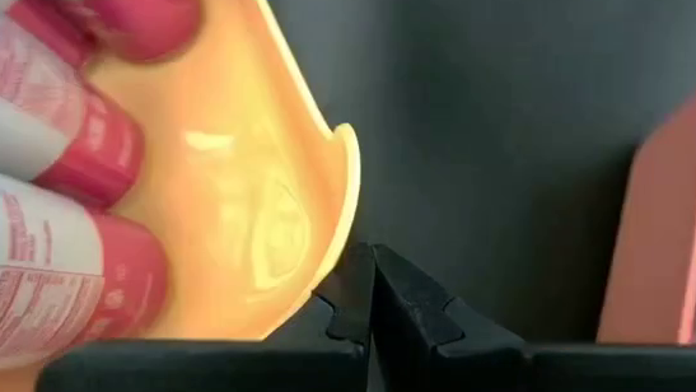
(1) How do the surface at (76, 322) and the surface at (153, 168) compare, which is closer to the camera?
Solution: The surface at (76, 322), I think.
(2) distance camera the surface at (271, 115)
Give it in millimeters.
Solution: Somewhere near 205mm.
(3) What depth would a depth sensor at the camera report for the surface at (348, 84)? Give it in millimeters.
Solution: That's 225mm.
(4) What's the distance from my viewpoint to the surface at (523, 372)? Give it in millimeters.
Solution: That's 37mm.
(5) Tell me how far into the scene the surface at (182, 111) sits, measured from the camera. Give it in millimeters.
Solution: The surface at (182, 111) sits about 210mm away.
(6) Where along the depth axis is the surface at (337, 21), counting from the camera? Give it in millimeters.
Solution: 236mm from the camera.
